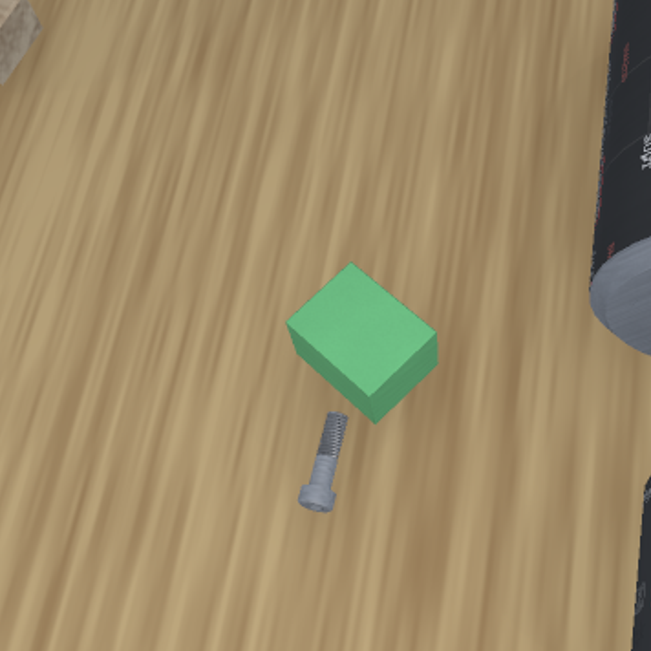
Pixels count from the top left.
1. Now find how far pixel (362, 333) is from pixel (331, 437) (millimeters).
~29 millimeters
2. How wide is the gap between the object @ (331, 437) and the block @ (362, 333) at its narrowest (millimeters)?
~4 millimeters
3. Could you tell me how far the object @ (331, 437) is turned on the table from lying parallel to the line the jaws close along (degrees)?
~76°
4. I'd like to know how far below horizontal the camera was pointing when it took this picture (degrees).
~62°
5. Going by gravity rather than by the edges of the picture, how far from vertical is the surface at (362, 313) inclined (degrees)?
~90°
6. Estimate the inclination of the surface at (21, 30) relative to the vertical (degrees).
~0°
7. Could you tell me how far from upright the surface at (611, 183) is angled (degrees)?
~18°
